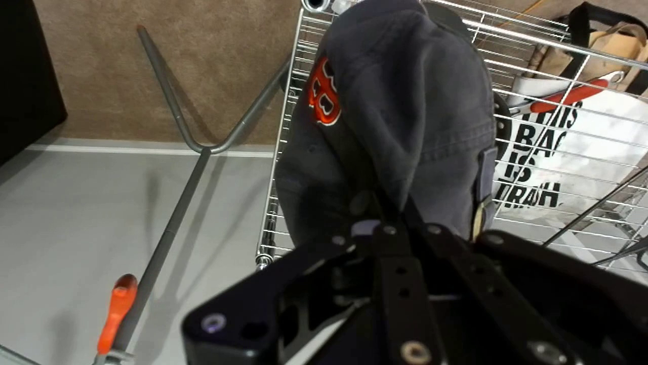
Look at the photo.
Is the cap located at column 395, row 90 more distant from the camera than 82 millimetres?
Yep

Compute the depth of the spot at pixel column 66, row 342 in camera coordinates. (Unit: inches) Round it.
Roughly 31 inches

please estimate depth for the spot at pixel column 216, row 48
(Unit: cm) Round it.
Roughly 135 centimetres

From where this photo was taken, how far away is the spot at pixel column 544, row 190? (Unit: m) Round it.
Roughly 0.83 metres

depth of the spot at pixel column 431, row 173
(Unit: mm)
Roughly 176 millimetres

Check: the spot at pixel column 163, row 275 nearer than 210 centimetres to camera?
Yep

